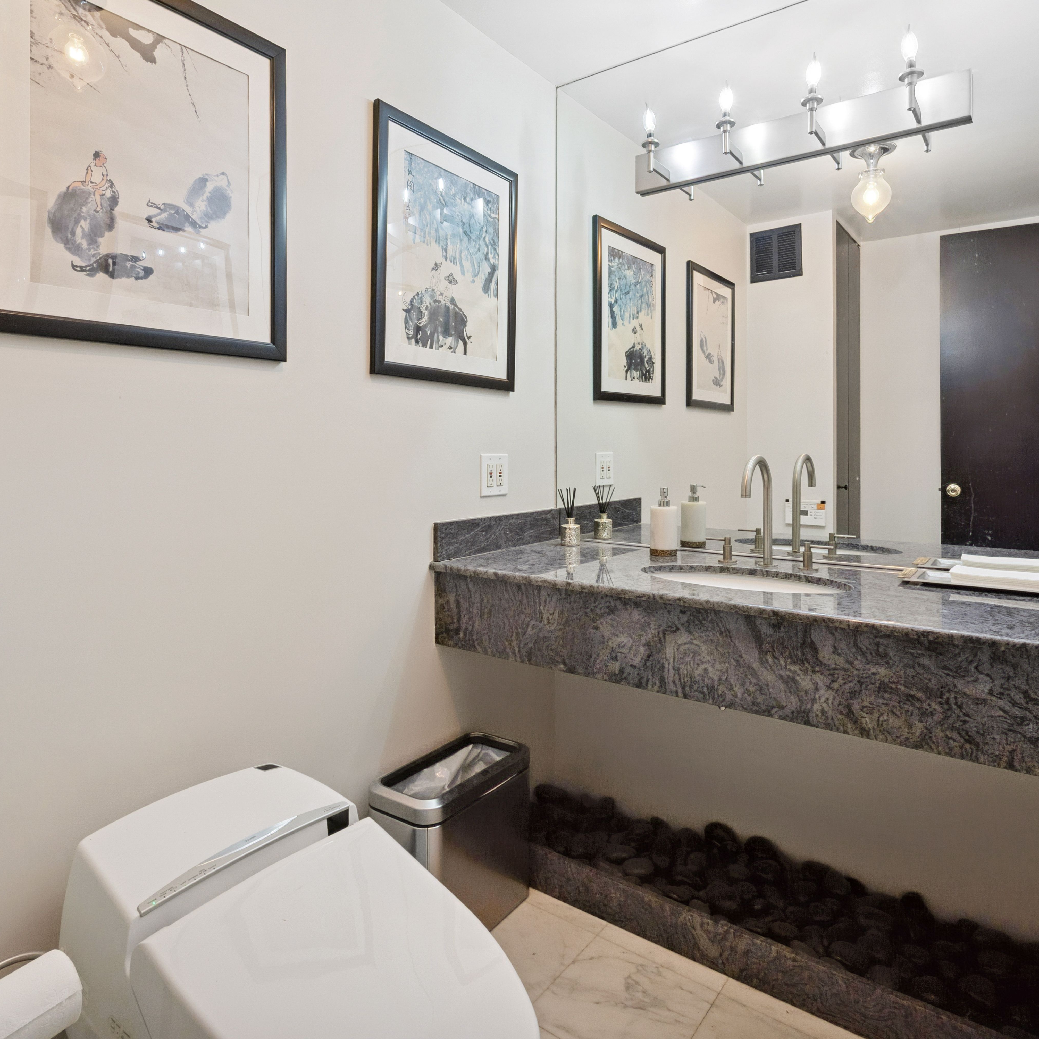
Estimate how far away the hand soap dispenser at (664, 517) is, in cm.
195.5
